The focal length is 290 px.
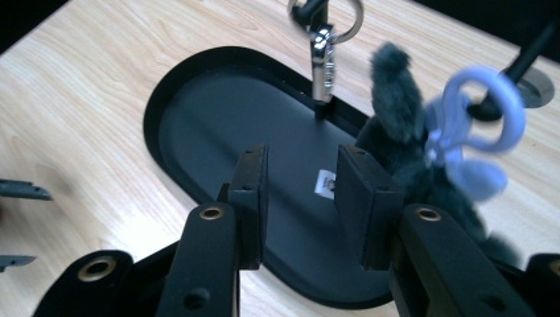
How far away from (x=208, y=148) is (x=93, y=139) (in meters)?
0.141

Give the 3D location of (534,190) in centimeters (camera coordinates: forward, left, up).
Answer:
(24.1, -21.7, -2.7)

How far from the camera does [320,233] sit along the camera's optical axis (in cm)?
25.0

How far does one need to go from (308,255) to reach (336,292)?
36 millimetres

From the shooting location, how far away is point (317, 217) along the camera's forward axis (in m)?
0.255

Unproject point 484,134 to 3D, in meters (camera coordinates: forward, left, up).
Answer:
(0.265, -0.191, 0.024)

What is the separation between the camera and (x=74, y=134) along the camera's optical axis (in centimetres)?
32.8

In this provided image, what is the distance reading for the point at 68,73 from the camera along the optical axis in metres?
0.364

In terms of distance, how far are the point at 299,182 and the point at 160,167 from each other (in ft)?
0.451

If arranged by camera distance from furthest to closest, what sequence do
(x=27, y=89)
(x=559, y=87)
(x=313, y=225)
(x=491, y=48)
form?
(x=27, y=89) > (x=491, y=48) > (x=559, y=87) > (x=313, y=225)

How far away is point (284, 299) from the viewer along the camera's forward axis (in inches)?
9.29

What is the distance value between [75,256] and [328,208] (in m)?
0.245

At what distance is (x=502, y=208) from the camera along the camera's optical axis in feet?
0.785

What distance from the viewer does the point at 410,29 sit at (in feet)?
1.051

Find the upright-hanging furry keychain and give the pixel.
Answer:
[403, 124]

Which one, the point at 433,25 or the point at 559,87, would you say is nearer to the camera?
the point at 559,87

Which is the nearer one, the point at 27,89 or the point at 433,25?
the point at 433,25

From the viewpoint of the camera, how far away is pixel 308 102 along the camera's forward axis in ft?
0.972
